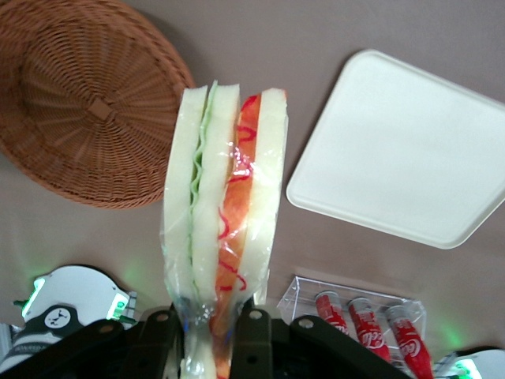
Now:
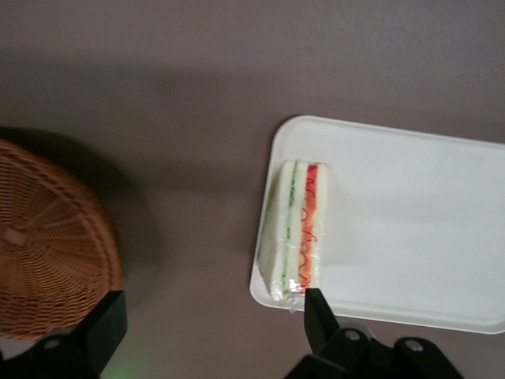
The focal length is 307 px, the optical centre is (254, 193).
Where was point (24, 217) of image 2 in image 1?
[116, 91]
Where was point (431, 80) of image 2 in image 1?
[467, 44]
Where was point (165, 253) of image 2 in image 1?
hidden
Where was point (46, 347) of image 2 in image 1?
on the gripper
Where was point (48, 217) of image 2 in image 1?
[139, 95]
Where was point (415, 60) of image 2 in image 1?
[462, 25]
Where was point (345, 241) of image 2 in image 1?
[367, 161]
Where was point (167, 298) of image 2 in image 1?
hidden
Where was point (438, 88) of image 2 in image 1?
[469, 52]
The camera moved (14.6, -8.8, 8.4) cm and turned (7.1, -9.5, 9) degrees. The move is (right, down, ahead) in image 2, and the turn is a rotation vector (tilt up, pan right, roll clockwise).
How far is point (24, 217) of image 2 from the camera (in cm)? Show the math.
In image 1: (116, 91)
Lens distortion: small
Corrected for the turn = (116, 91) rotated by (-7.1, 9.5, -9) degrees = (166, 153)
Disparity in x = 166 - 24 = 142 px
Pixels from centre = 166 - 254 = -88 px
Depth = (focal length * move right - pixels from centre * move ahead) / disparity = (307 * 14.6 - (-88) * 8.4) / 142 = (4482.2 - (-739.2)) / 142 = 5221.4 / 142 = 36.8 cm
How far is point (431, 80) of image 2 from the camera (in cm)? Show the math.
In image 1: (467, 44)
Lens distortion: small
Corrected for the turn = (467, 44) rotated by (-7.1, 9.5, -9) degrees = (509, 35)
Disparity in x = 509 - 431 = 78 px
Pixels from centre = 509 - 254 = 255 px
Depth = (focal length * move right - pixels from centre * move ahead) / disparity = (307 * 14.6 - 255 * 8.4) / 78 = (4482.2 - 2142) / 78 = 2340.2 / 78 = 30.0 cm
